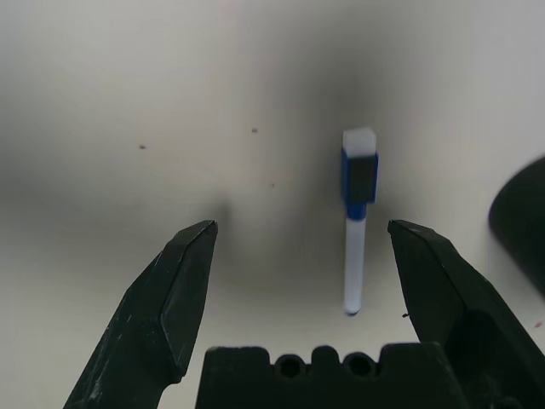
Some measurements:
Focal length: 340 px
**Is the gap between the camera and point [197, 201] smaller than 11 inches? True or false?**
True.

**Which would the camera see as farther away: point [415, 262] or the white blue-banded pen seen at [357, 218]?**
It would be the white blue-banded pen seen at [357, 218].

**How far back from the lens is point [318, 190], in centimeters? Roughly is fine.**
The depth is 14 centimeters.

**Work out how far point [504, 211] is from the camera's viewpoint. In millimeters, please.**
About 153 millimeters from the camera.

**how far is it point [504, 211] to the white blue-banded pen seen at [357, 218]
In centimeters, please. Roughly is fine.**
It's about 7 centimeters.

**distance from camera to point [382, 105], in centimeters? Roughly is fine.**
12 centimeters, roughly.

